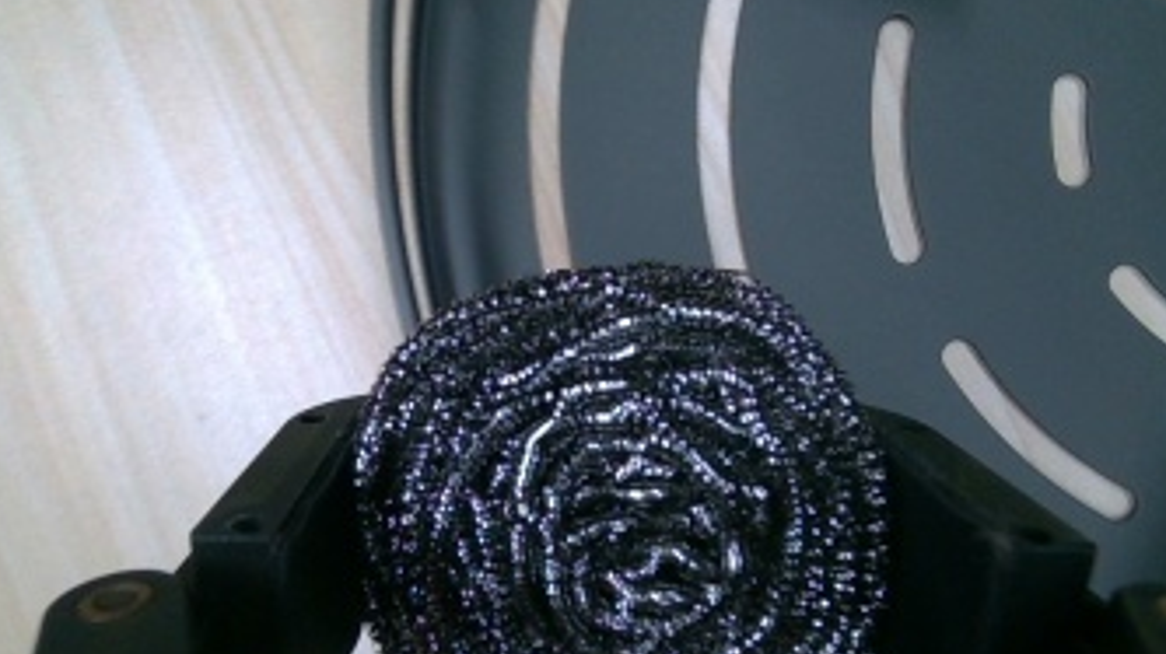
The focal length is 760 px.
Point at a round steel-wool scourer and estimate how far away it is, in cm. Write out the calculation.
Location: (621, 473)
Endpoints: (370, 555), (883, 514)
Size in pixels = √((883 − 370)² + (555 − 514)²) = 515 px
Actual size ≈ 4.6 cm
Distance = focal length × actual size ÷ size in pixels = 760 × 4.6 ÷ 515 = 6.8 cm
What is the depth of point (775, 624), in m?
0.07
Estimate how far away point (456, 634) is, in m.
0.07
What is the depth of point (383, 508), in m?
0.07
